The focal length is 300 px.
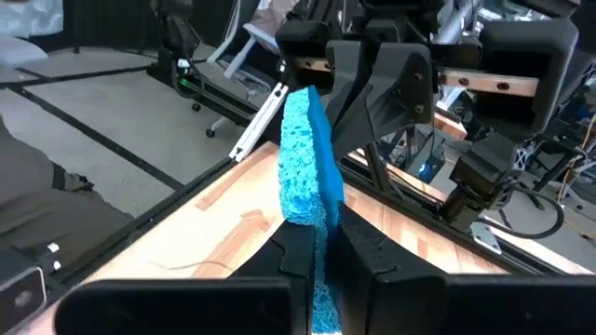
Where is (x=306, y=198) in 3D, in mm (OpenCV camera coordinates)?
(3, 9, 87)

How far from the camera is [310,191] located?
0.088 metres

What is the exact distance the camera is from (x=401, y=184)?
23.14 inches

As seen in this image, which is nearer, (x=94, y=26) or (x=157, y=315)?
(x=157, y=315)

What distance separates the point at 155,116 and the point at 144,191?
788mm

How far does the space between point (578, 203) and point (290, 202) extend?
18.506 ft

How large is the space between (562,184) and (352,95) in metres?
4.873

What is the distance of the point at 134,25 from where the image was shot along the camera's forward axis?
2.723 meters

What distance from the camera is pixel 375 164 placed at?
0.523 meters

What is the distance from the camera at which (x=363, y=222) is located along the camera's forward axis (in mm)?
85

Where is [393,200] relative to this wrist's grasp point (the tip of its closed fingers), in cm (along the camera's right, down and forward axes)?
(15.9, 4.1, 41.9)

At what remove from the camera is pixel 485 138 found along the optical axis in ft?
1.535

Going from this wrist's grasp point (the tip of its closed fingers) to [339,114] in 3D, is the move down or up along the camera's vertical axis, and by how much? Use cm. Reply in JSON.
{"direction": "up", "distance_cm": 4.9}

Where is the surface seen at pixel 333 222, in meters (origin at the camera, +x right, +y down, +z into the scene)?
(0.011, 0.016, 0.088)

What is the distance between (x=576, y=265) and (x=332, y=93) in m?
0.773

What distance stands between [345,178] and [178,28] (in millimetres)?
401

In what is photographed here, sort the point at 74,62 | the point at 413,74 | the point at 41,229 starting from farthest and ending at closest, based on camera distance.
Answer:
the point at 74,62
the point at 41,229
the point at 413,74

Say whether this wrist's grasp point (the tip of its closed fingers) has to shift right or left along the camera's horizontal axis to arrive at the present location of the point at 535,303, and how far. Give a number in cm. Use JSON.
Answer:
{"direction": "right", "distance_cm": 1.7}

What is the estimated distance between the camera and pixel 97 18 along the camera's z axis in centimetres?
239.4

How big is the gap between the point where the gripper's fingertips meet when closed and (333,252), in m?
0.021

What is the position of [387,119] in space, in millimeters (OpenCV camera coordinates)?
(58, -30, 192)

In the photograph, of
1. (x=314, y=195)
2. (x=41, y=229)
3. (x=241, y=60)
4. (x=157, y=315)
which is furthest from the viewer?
(x=241, y=60)

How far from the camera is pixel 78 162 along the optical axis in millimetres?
1466

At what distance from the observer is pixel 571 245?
3.062 meters

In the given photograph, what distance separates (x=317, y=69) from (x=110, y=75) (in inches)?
102.12

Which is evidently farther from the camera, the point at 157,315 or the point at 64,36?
the point at 64,36

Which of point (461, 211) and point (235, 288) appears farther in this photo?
point (461, 211)
